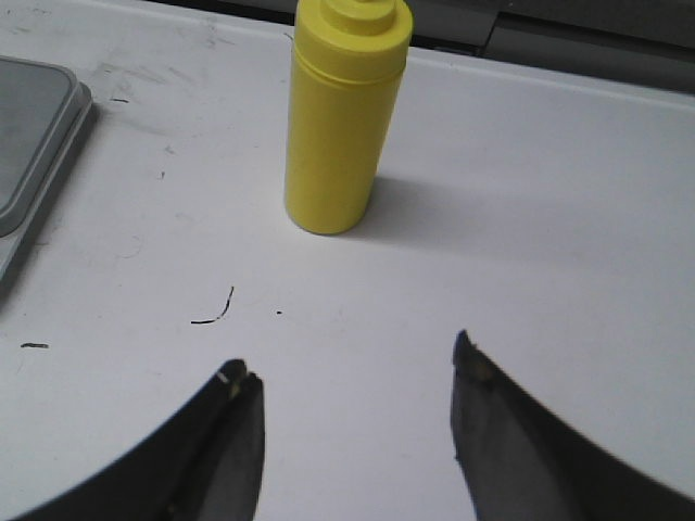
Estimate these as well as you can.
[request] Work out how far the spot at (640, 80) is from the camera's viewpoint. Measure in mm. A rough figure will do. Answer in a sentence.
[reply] Looking through the camera, the spot at (640, 80) is about 542 millimetres away.
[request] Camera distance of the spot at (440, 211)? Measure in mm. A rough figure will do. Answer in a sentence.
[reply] The distance from the camera to the spot at (440, 211) is 422 millimetres.
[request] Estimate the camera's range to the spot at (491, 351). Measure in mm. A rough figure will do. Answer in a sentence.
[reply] The scene depth at the spot at (491, 351) is 362 millimetres.
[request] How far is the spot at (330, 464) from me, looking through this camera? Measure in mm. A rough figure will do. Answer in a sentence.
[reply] The spot at (330, 464) sits 309 millimetres from the camera.
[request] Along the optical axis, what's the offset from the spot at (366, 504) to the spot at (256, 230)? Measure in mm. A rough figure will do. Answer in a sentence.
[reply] Depth-wise, the spot at (256, 230) exceeds the spot at (366, 504) by 88 millimetres.
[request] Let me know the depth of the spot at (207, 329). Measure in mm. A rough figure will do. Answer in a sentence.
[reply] Measured from the camera, the spot at (207, 329) is 343 millimetres away.
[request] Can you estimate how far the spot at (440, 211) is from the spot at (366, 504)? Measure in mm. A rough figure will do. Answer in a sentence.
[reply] As the crow flies, the spot at (366, 504) to the spot at (440, 211) is 220 millimetres.
